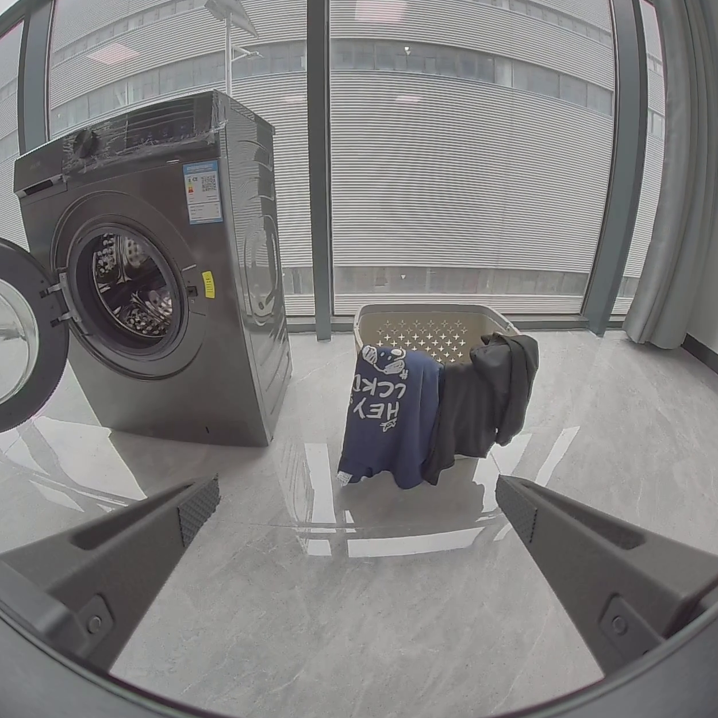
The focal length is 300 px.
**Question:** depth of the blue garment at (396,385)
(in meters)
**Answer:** 0.570 m.

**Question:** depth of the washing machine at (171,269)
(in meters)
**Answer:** 0.550 m.

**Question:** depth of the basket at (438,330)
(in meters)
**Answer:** 0.824 m.

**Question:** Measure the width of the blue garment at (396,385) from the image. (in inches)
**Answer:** 7.2 in.

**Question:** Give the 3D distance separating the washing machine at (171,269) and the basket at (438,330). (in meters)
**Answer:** 0.685 m.

